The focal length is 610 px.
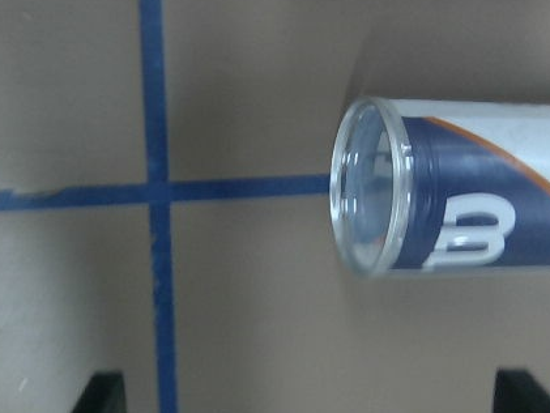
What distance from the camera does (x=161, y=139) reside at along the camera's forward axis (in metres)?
0.278

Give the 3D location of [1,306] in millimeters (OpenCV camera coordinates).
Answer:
(-128, 47, 283)

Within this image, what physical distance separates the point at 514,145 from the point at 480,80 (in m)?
0.073

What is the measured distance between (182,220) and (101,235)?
1.50 inches

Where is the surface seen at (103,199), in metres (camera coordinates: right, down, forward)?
(-0.078, -0.003, 0.279)

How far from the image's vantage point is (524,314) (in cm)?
34.4

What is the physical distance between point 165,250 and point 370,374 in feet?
0.441

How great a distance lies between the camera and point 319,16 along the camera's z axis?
0.278 metres

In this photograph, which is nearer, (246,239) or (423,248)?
(423,248)

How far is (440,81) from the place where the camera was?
0.298 metres

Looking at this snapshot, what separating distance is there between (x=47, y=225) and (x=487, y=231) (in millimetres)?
190

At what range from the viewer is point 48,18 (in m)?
0.256

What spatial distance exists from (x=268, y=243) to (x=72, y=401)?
0.418 ft

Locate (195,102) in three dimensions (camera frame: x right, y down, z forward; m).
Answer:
(-0.036, -0.046, 0.277)

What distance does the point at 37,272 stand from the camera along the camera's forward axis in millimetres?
282

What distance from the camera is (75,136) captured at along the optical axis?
0.885 feet

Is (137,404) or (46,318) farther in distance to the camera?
(137,404)

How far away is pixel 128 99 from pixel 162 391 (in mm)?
148

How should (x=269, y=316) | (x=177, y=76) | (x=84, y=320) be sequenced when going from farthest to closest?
(x=269, y=316) > (x=84, y=320) > (x=177, y=76)

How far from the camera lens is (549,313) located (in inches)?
13.68

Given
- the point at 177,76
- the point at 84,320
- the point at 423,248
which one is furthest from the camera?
the point at 84,320

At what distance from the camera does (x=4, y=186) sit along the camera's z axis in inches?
10.59

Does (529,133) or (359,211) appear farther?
(359,211)
